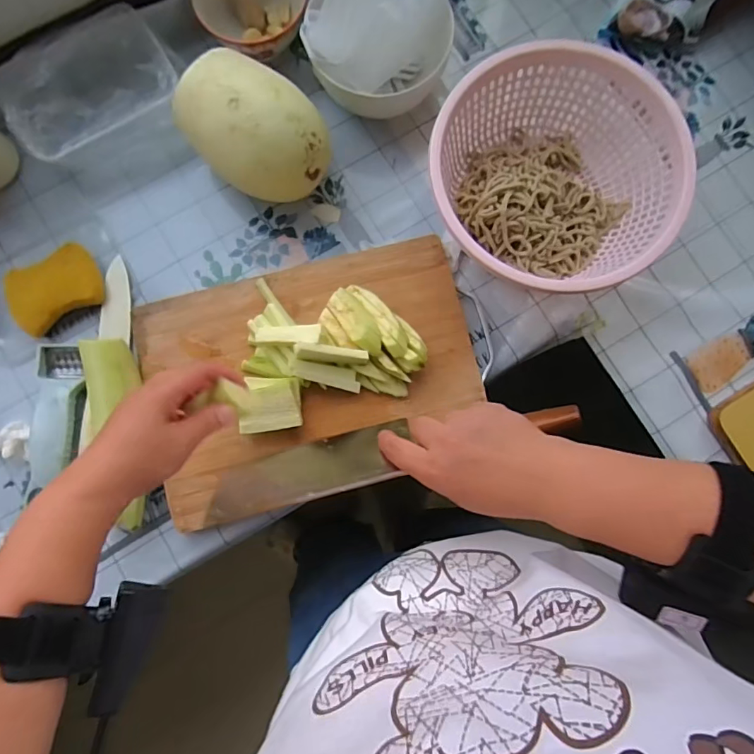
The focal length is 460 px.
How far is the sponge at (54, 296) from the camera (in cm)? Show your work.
Endpoints: (10, 312), (100, 267)
True span ~ 10.5 cm
Span in the image = sqrt((100 - 10)**2 + (312 - 267)**2) = 101 px
Depth = focal length * true span / span in the image = 460 * 10.5 / 101 = 47.8 cm
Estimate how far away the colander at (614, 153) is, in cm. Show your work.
Endpoints: (427, 165), (696, 165)
True span ~ 27.4 cm
Span in the image = 696 - 427 = 269 px
Depth = focal length * true span / span in the image = 460 * 27.4 / 269 = 46.9 cm
